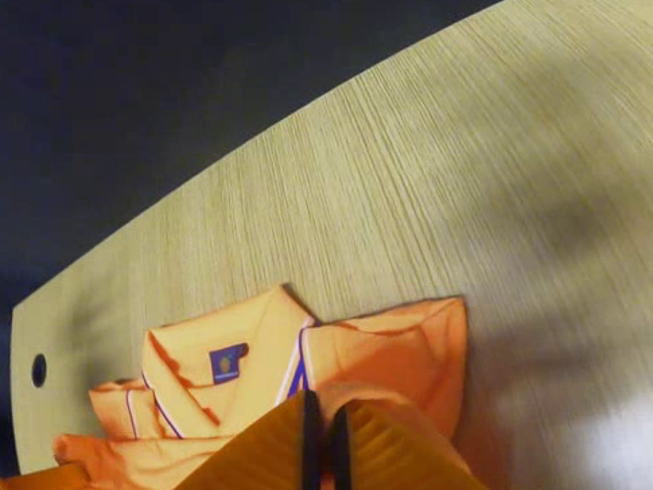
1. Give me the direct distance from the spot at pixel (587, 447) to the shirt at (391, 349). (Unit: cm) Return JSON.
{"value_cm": 12.5}
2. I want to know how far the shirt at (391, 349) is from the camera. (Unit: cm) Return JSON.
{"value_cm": 22.5}
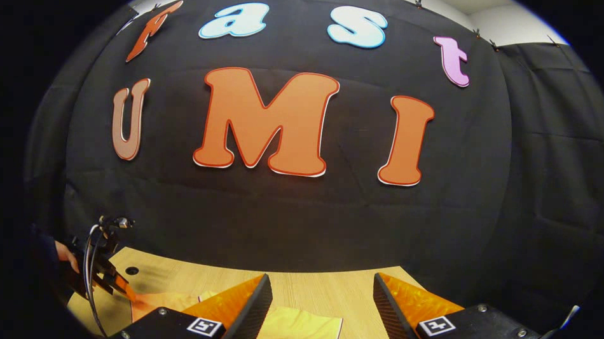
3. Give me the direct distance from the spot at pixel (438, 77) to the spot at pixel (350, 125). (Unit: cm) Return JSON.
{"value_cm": 42.2}
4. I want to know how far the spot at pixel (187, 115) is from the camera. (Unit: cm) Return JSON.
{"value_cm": 46.1}
